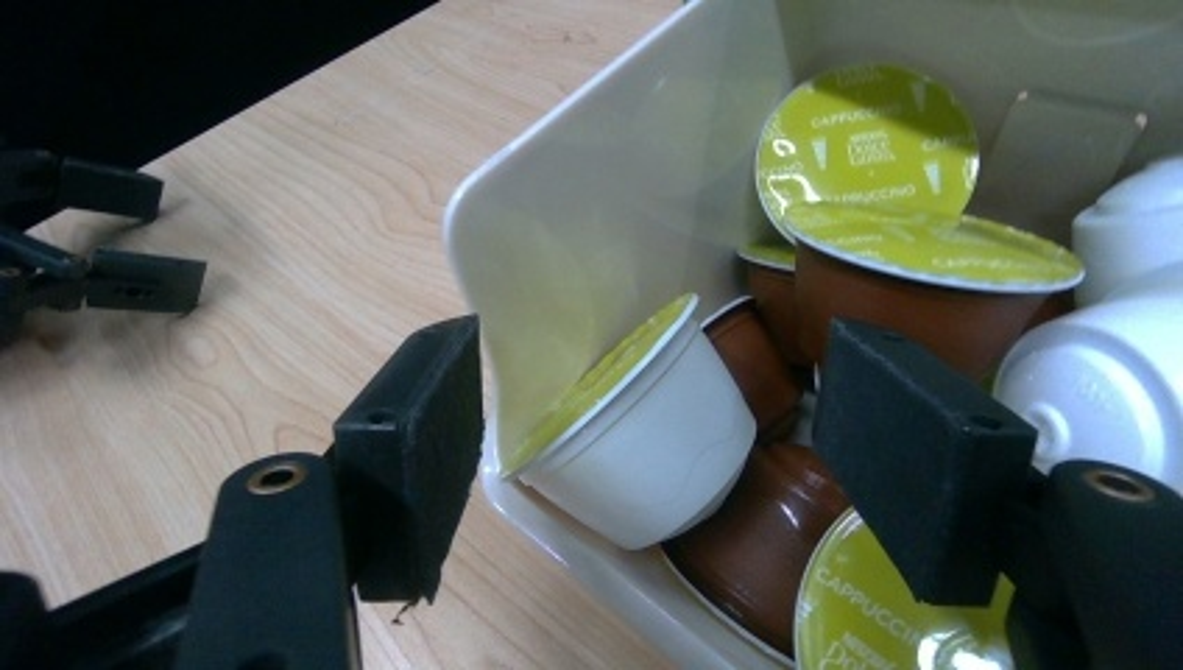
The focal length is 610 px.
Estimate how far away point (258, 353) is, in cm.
24.7
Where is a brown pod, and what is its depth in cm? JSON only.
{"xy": [740, 554], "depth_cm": 11.6}
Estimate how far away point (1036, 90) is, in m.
0.142
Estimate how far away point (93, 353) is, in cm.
26.3
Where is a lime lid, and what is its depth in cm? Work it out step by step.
Location: (869, 138)
Edge pixels: (760, 150), (974, 133)
Size in pixels = √((974 − 760)² + (150 − 133)²) = 215 px
Real size ≈ 5.2 cm
Distance = focal length × real size / size in pixels = 610 × 5.2 / 215 = 14.8 cm
